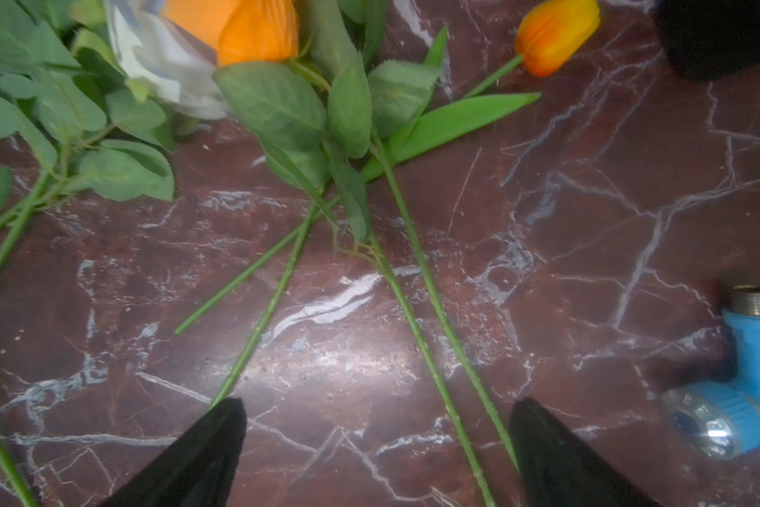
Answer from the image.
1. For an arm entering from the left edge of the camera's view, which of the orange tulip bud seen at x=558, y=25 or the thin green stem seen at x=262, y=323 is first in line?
the thin green stem
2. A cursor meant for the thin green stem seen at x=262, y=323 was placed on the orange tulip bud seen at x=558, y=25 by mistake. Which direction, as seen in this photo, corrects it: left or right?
left
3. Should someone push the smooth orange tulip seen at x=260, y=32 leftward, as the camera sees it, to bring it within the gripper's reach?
no
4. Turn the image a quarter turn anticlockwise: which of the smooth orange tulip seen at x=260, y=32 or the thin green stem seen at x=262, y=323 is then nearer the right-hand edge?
the thin green stem
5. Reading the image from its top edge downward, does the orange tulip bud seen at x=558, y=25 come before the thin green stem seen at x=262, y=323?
yes
